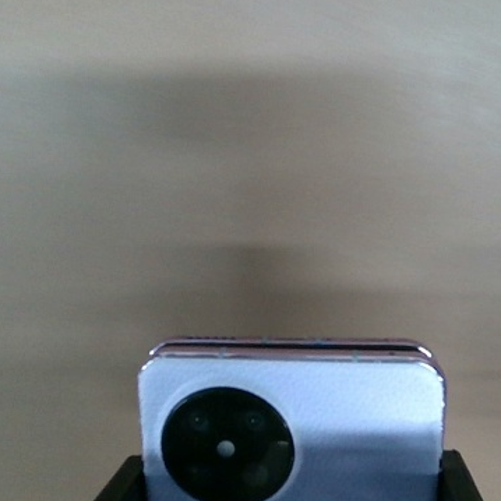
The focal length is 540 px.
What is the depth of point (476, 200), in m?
0.245
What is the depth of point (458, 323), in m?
0.264
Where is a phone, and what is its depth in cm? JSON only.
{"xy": [293, 450], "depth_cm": 13.2}
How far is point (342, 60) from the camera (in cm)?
23.0
